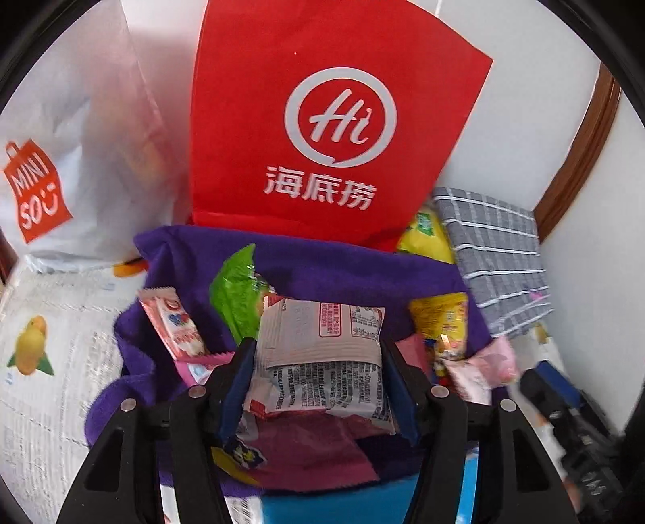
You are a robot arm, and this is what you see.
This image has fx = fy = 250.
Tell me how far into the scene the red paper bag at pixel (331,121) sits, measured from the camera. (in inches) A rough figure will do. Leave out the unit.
6

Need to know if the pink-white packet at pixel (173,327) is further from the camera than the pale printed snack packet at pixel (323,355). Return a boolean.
true

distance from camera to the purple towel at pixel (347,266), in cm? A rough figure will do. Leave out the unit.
25

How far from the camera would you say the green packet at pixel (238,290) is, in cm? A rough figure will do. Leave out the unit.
16

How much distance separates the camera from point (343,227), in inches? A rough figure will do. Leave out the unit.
9

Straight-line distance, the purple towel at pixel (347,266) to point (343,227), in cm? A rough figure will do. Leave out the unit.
4

